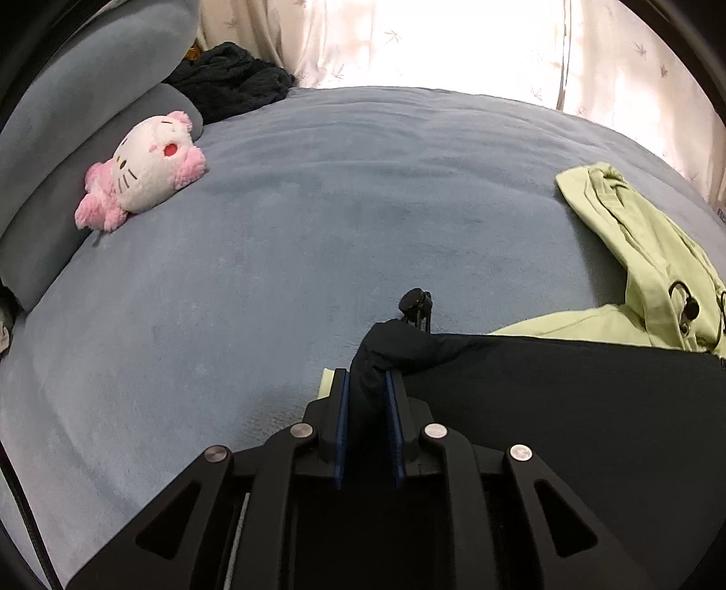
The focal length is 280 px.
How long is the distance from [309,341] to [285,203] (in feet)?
0.47

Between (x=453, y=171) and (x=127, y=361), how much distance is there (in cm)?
31.8

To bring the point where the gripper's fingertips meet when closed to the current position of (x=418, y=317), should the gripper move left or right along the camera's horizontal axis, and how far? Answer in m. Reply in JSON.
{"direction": "right", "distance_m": 0.028}

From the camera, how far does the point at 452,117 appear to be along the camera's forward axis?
0.37m

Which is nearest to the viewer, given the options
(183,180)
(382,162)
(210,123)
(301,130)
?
(382,162)

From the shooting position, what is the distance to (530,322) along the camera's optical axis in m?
0.13

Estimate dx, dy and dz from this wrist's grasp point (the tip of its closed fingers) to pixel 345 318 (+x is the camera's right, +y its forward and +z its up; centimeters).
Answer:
(-0.8, 1.7, 2.9)

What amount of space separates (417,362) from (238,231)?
0.18m

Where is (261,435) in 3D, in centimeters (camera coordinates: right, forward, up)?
(-4.5, 11.0, -5.8)

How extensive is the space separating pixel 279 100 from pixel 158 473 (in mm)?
963

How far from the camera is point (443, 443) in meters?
0.07

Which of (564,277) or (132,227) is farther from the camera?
(132,227)

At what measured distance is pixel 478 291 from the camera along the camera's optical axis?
0.15m

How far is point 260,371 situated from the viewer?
133 millimetres

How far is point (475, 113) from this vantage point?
397mm

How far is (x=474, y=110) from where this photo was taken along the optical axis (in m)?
0.41

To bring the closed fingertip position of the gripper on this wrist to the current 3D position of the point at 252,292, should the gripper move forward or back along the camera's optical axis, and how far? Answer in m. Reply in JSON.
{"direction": "forward", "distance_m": 0.037}

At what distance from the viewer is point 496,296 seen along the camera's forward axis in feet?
0.47

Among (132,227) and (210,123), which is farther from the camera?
(210,123)

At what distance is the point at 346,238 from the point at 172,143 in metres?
0.32

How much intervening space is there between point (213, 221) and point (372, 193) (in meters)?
0.15

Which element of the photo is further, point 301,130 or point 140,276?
point 301,130

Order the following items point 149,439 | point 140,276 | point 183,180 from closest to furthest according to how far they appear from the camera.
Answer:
point 149,439
point 140,276
point 183,180

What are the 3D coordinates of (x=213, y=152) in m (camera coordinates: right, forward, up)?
(-0.247, 0.366, 0.259)

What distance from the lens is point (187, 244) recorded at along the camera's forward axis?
0.700ft

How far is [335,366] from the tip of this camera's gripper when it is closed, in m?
0.01

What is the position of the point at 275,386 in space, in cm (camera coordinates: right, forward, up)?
(-4.2, 12.7, -3.8)
